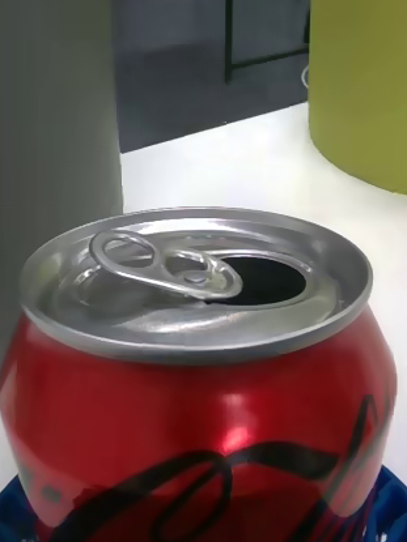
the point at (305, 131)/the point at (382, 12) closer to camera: The point at (382, 12)
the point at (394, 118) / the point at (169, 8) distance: 266.0cm
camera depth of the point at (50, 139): 16.0cm
